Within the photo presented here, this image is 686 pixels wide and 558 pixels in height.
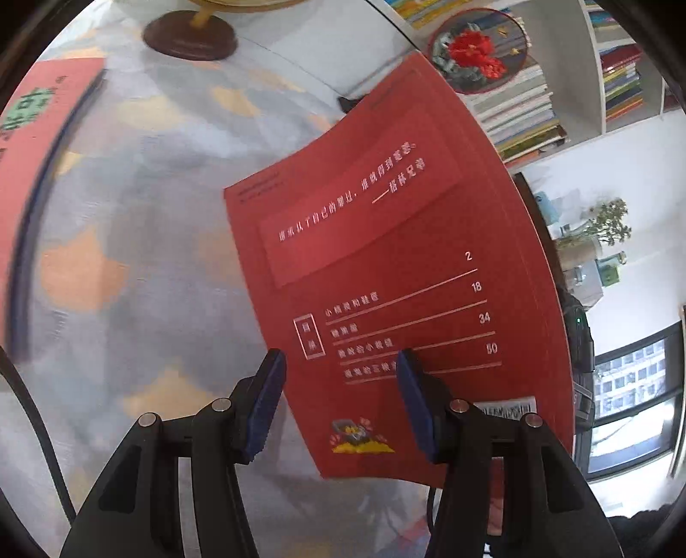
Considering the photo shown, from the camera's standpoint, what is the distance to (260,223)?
154mm

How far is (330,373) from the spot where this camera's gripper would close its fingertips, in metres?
0.018

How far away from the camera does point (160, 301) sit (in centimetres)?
11.4

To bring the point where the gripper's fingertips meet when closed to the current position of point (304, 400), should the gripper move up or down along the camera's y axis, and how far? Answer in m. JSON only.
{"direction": "down", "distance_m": 0.034}

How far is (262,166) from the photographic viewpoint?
193 mm

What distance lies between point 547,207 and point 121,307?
92.6 cm

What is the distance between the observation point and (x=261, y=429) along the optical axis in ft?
0.238

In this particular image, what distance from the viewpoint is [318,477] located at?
0.146 metres

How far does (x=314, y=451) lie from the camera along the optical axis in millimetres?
148

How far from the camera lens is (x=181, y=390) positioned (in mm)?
109

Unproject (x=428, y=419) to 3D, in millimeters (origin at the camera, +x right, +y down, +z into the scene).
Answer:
(27, 41, 71)

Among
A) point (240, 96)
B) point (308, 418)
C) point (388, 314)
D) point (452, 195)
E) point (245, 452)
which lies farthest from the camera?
point (240, 96)

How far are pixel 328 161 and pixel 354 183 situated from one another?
2.4cm

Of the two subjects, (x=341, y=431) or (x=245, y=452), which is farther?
(x=341, y=431)

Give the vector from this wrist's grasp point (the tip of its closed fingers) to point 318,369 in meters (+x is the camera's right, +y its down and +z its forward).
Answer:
(-0.012, 0.012, 0.013)

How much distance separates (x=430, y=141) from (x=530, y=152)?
73.6cm

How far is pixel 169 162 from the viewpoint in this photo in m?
0.133

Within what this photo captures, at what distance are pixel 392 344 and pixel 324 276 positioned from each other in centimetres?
5.0

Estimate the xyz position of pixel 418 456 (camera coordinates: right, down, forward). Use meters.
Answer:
(0.043, 0.093, 0.118)

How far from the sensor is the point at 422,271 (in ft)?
0.374

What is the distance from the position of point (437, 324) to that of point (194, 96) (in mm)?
251

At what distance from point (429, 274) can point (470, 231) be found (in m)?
0.026

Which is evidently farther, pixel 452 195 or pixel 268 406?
pixel 452 195

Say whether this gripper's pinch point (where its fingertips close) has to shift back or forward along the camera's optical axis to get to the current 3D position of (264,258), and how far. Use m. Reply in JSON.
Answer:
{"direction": "forward", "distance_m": 0.024}

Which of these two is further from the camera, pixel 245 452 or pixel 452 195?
pixel 452 195

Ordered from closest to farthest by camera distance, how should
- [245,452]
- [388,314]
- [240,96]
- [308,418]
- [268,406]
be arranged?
[245,452] → [268,406] → [388,314] → [308,418] → [240,96]

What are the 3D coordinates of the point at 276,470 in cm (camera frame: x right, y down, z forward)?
(-3.9, 11.1, 12.9)
